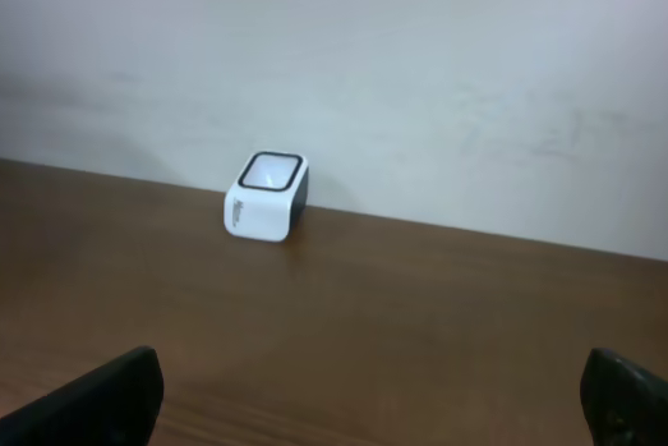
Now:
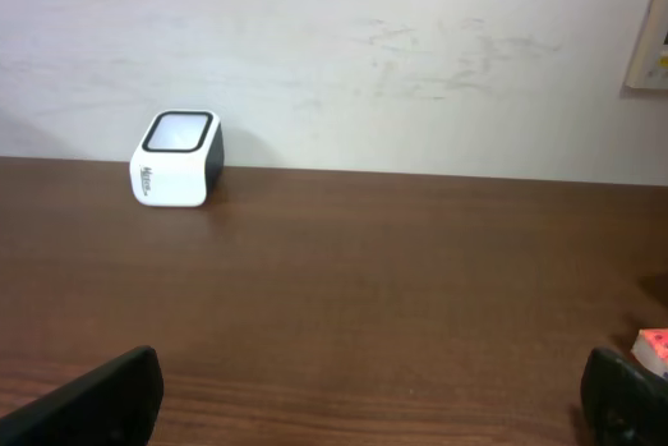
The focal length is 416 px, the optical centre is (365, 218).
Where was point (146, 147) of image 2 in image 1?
[241, 182]
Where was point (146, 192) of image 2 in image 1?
[235, 223]
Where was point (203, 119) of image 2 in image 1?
[294, 161]
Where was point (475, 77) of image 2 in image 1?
[561, 146]
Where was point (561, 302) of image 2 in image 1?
hidden
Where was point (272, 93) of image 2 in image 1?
[360, 144]
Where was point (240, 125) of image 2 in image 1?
[326, 170]
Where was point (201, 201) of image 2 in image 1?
[282, 237]
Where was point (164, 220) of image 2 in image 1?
[249, 252]
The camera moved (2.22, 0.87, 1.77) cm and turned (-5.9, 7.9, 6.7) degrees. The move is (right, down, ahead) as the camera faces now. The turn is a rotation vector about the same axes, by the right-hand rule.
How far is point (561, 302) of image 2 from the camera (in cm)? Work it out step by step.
Same point in image 1: hidden, so can't triangulate
Depth by eye ≈ 38.0 cm
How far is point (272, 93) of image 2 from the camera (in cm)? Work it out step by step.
Same point in image 1: (360, 144)
Lens distortion: small
Corrected for the turn = (360, 144) rotated by (5.9, -7.9, -6.7) degrees = (290, 102)
Disparity in x = 290 - 272 = 18 px
Pixels from centre = 290 - 365 = -75 px
Depth = (focal length * move right - pixels from centre * move ahead) / disparity = (416 * 2.22 - (-75) * 1.77) / 18 = (923.52 - (-132.75)) / 18 = 1056.27 / 18 = 58.7 cm
